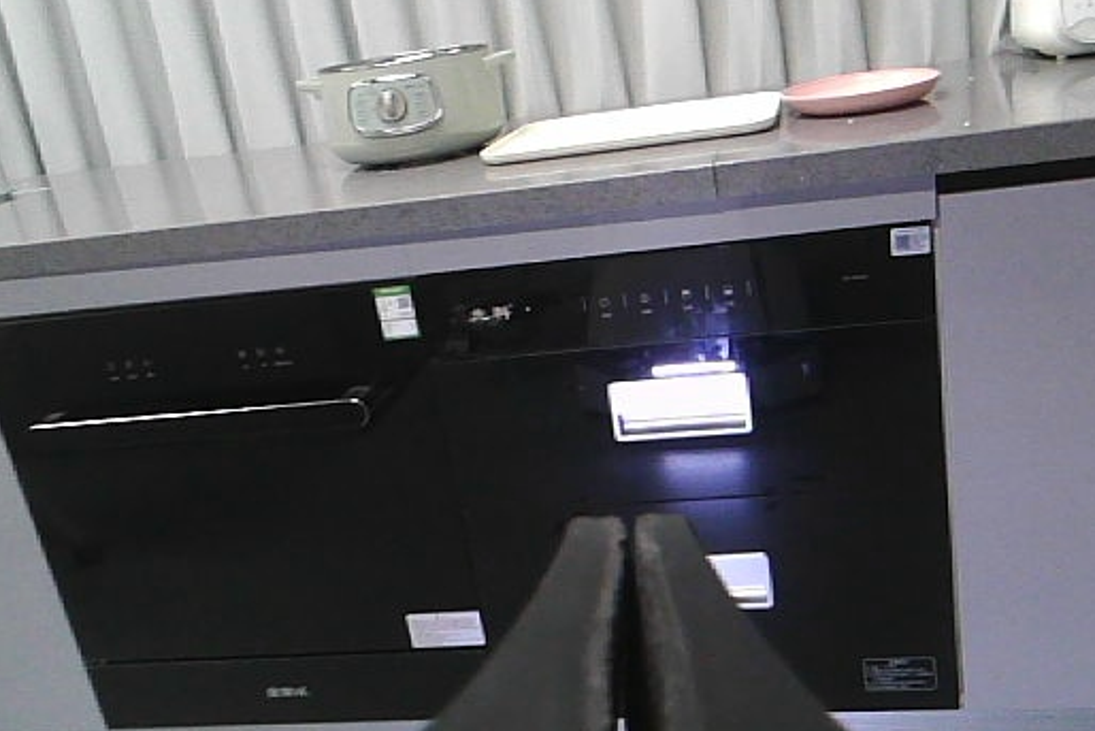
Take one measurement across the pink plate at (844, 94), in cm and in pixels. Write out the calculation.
Real span ≈ 17.8 cm
Opposite edges: (785, 103), (935, 81)
Span in the image = √((935 - 785)² + (103 - 81)²) = 152 px
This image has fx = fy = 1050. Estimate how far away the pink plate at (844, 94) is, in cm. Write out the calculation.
Distance = focal length × real span / span in the image = 1050 × 17.8 / 152 = 123.0 cm
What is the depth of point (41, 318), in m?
1.307
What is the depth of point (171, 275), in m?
1.261
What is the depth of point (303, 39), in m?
1.789
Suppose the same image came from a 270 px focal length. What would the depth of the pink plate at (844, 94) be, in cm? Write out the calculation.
Distance = focal length × real span / span in the image = 270 × 17.8 / 152 = 31.6 cm
